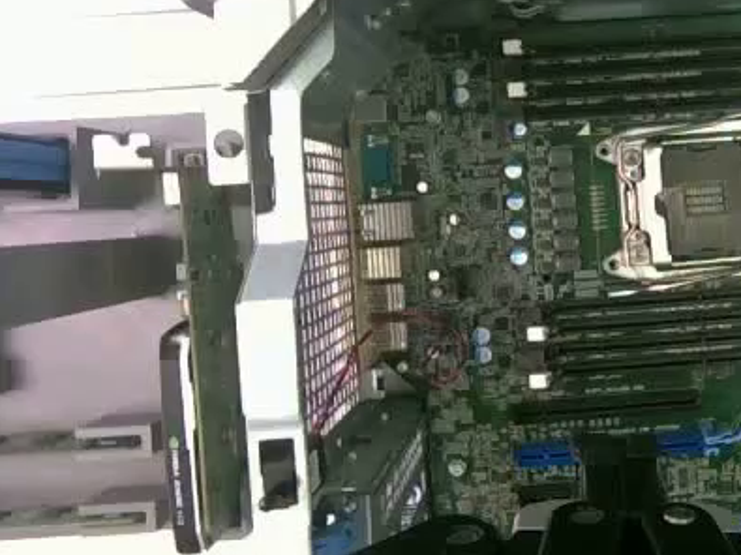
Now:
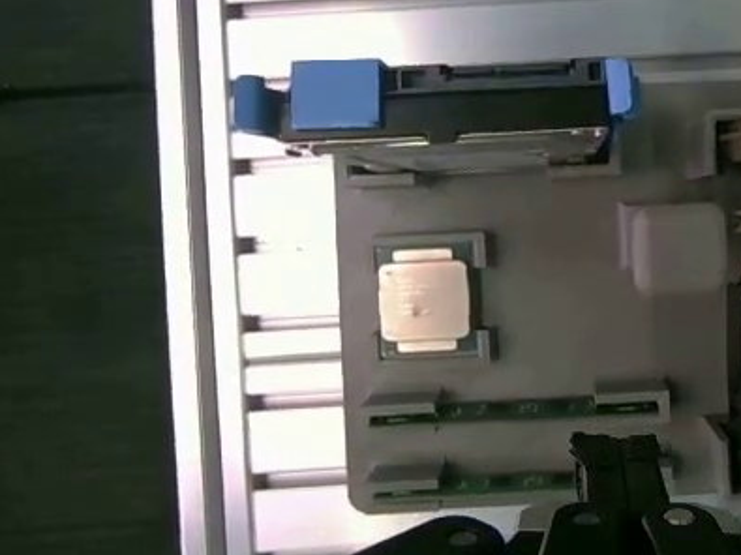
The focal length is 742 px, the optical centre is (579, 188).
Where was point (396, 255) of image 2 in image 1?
out of view
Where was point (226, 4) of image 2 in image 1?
out of view
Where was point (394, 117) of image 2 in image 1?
out of view
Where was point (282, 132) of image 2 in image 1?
out of view
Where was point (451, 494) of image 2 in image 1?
out of view
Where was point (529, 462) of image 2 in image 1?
[35, 495]
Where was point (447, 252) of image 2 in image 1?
out of view
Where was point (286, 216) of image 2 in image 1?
out of view
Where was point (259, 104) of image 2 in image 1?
out of view
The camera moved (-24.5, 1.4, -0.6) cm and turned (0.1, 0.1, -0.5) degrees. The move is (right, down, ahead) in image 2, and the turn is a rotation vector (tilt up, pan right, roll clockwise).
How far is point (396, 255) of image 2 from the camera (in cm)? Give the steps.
Match in image 1: out of view, so can't triangulate
Estimated depth ≈ 35.4 cm
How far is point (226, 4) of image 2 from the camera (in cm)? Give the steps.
Match in image 1: out of view, so can't triangulate
Estimated depth ≈ 37.6 cm
